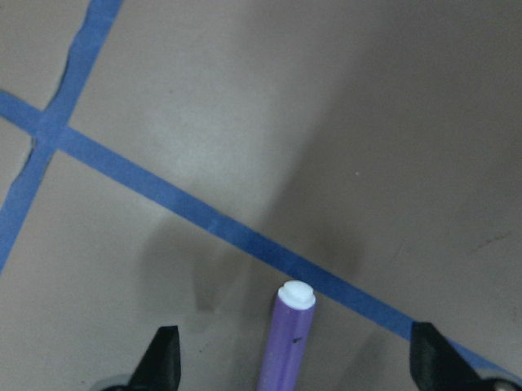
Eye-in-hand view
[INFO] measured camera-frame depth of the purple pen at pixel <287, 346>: 15 cm
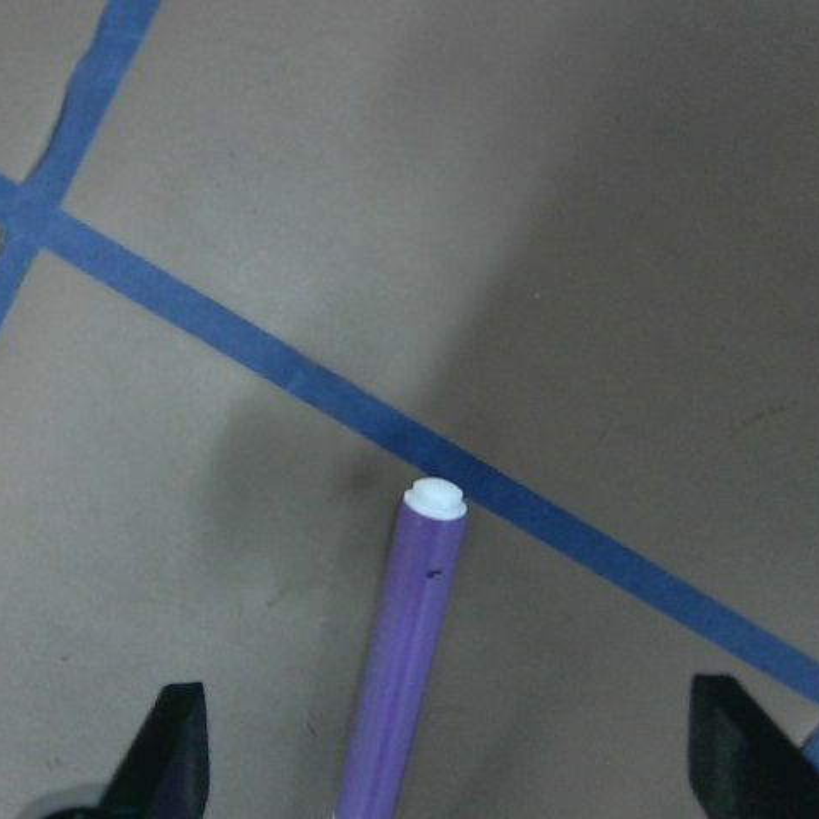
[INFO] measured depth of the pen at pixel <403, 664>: 20 cm
